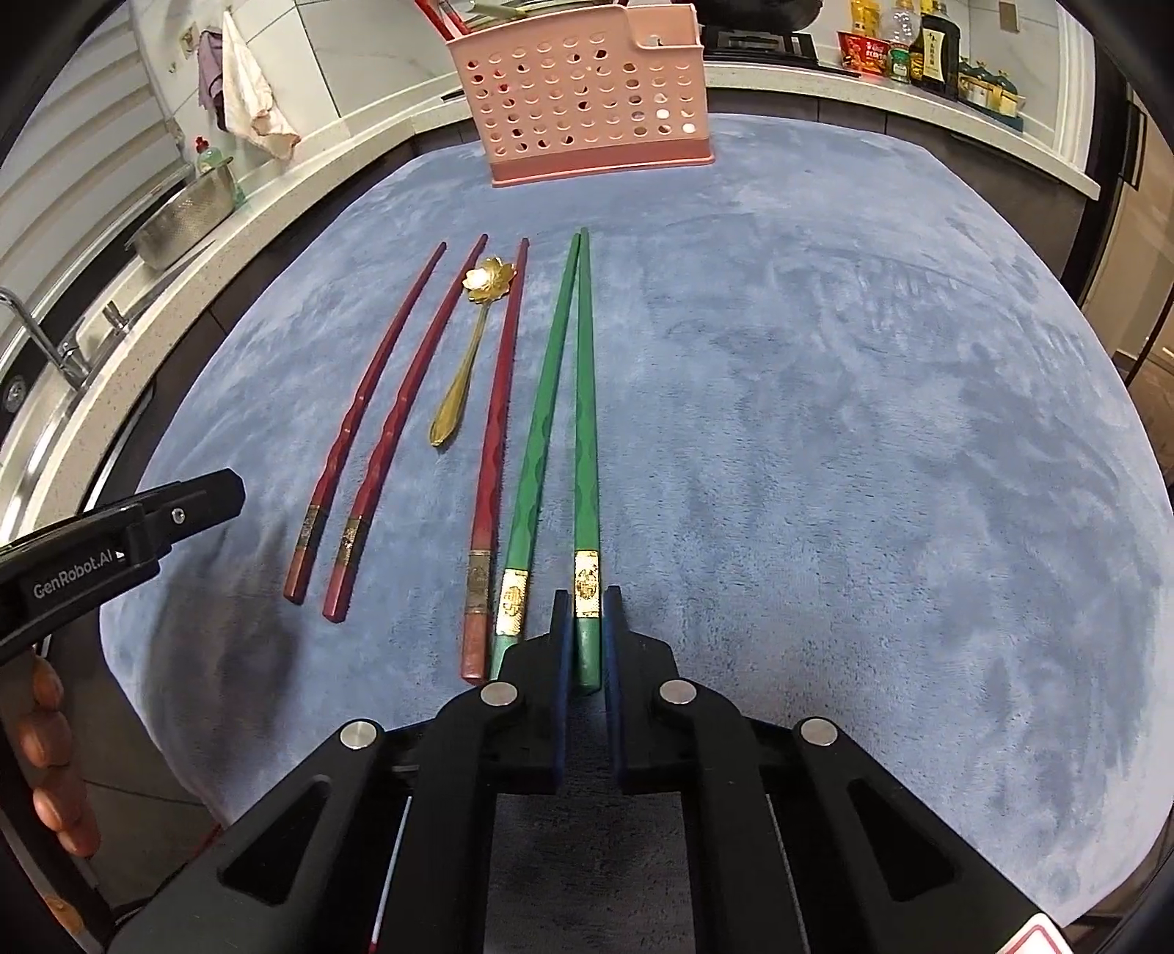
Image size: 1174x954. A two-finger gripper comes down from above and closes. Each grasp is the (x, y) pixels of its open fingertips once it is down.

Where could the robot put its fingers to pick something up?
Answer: [[449, 304], [536, 268]]

